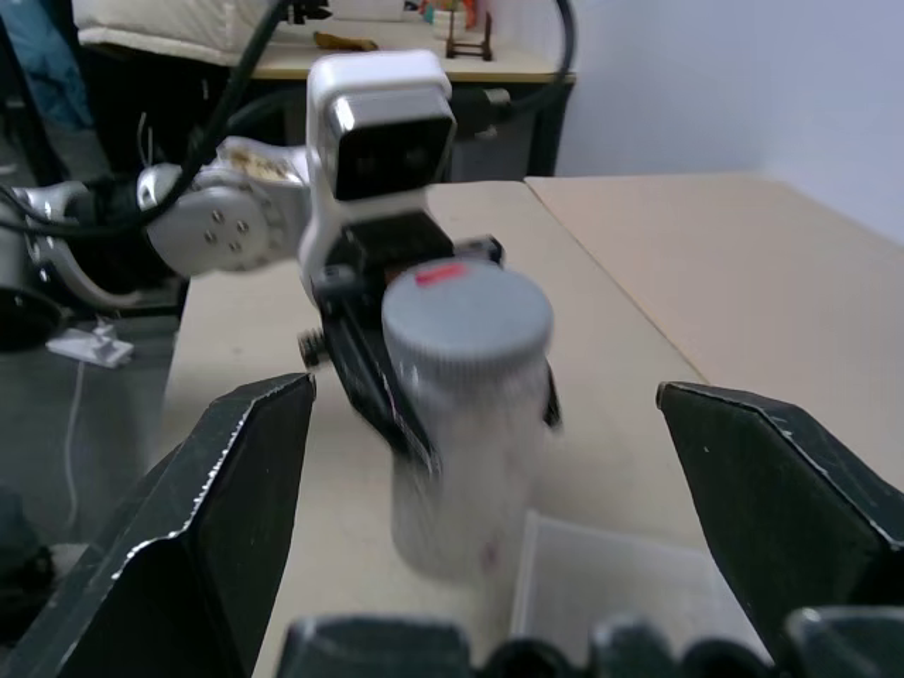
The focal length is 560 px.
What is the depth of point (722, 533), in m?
0.08
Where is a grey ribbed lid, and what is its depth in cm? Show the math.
Pixel: (459, 317)
Opposite edges: (383, 317), (551, 317)
Apparent size = 551 - 383 = 168 px
Real size: about 4.9 cm
Depth = focal length * real size / apparent size = 560 * 4.9 / 168 = 16.3 cm
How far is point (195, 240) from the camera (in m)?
0.28
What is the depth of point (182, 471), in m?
0.06
